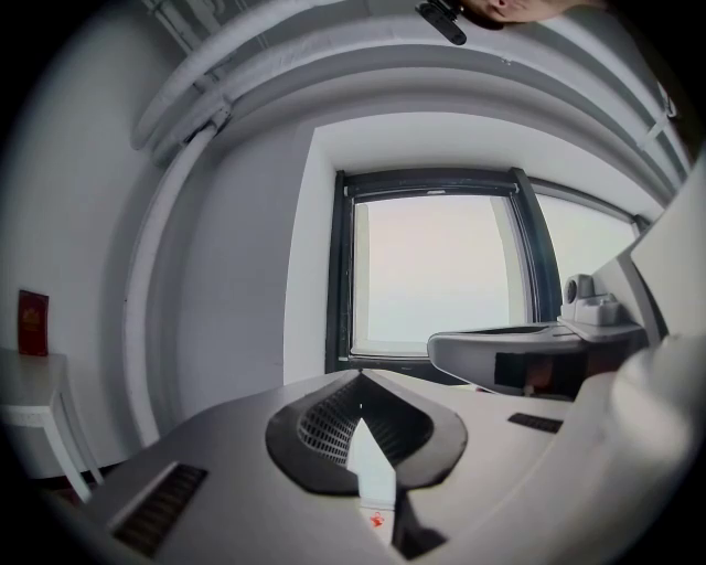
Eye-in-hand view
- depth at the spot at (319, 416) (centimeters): 6.5
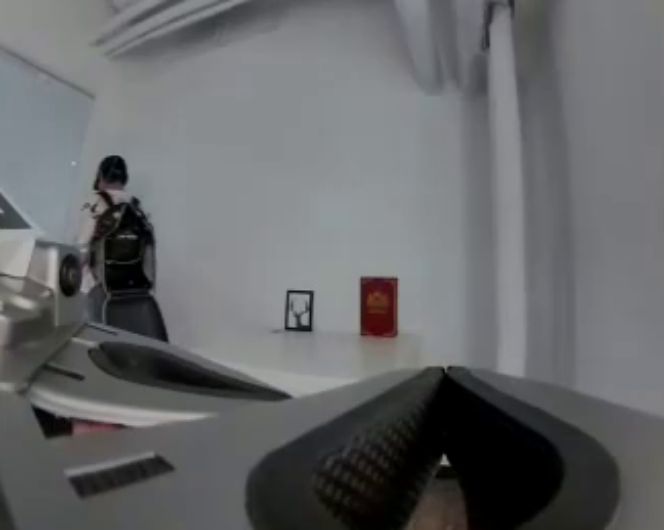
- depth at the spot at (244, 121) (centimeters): 191.8
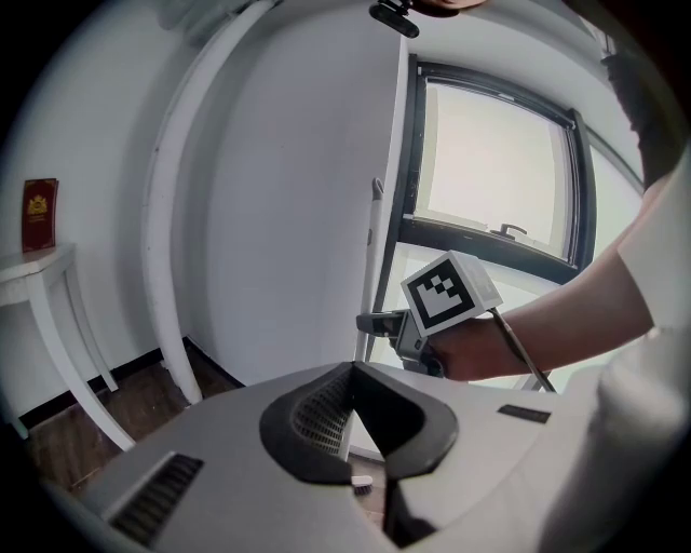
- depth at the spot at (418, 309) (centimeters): 16.0
